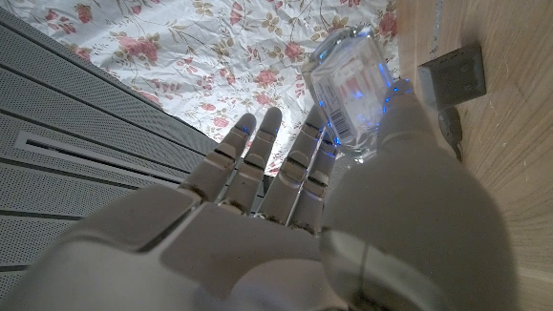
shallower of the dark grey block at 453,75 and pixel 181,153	The dark grey block at 453,75
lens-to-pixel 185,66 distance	27 inches
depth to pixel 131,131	59 inches
